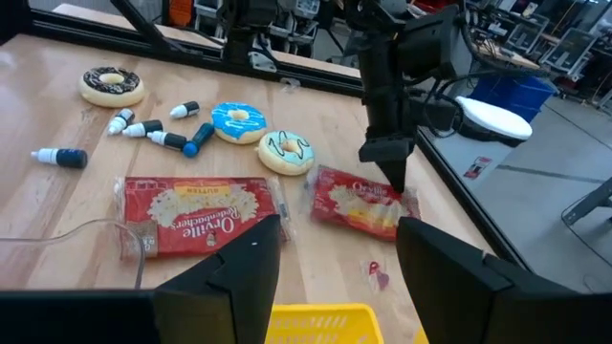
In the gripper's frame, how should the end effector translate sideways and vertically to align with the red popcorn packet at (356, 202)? 0.053 m right and 0.123 m down
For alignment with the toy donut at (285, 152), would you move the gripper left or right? left
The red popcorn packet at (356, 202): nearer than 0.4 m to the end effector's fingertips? yes
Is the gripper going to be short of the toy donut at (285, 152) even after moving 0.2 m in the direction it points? yes
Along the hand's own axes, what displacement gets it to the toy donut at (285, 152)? 0.043 m left, 0.068 m down and 0.321 m forward
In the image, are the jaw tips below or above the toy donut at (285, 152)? below
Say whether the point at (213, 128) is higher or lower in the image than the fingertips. higher
